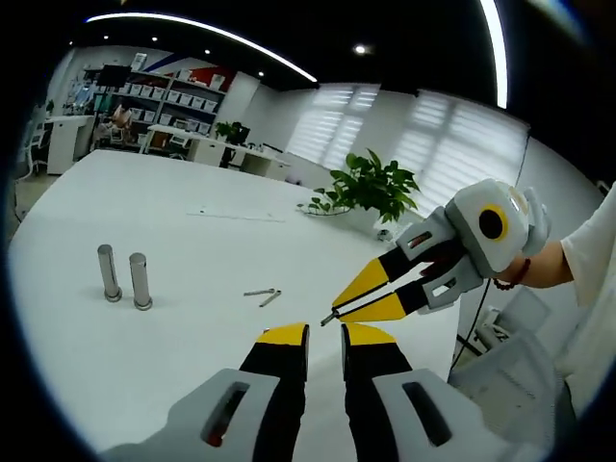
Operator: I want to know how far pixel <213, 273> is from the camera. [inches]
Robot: 11
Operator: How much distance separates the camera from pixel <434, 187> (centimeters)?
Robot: 218
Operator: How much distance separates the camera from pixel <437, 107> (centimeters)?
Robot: 210
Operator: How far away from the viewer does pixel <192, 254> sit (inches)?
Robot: 11
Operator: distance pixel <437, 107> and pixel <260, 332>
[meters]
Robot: 3.18
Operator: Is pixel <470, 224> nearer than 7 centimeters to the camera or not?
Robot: no
